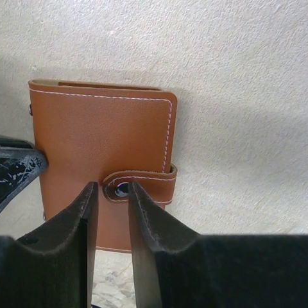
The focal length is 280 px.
Measured at the fingertips, my distance to the card holder at 101,135 is 2.8 centimeters.
The side of the gripper that the snap strap at 153,183 is on is the right.
